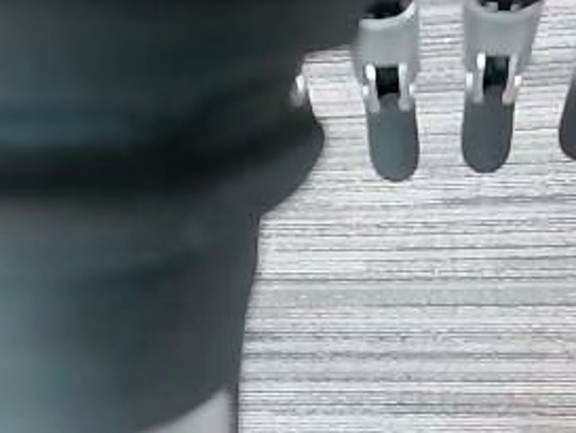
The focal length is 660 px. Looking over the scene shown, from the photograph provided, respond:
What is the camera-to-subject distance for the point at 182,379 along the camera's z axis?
62 millimetres

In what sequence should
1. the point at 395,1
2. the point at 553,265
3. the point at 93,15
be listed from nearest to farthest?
the point at 93,15 < the point at 395,1 < the point at 553,265

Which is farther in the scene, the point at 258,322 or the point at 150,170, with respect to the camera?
the point at 258,322

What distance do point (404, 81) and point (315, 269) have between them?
45.1 centimetres

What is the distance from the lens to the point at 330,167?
647 millimetres

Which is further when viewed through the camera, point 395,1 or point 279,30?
point 395,1

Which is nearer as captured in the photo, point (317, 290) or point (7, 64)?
point (7, 64)

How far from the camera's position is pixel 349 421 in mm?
555

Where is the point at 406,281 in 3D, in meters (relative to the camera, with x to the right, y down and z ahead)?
(0.105, 0.057, 0.588)

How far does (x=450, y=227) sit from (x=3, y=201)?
1.868 ft

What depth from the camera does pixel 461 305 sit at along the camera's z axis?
0.569 m

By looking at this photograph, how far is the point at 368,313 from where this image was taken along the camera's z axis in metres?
0.586

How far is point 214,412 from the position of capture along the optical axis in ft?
0.218

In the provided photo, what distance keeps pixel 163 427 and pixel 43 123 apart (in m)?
0.029

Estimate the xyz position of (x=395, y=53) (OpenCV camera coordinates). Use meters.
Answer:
(0.025, -0.036, 0.159)

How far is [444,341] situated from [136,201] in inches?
21.18

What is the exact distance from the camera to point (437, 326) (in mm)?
567

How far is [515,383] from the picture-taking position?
533 mm

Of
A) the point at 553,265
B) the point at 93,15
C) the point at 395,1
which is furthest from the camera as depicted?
the point at 553,265

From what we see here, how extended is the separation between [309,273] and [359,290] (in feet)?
0.164

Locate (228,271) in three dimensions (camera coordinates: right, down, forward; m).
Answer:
(-0.005, 0.005, 0.062)

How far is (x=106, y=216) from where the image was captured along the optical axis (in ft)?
0.176

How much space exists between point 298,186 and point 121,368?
0.024 metres
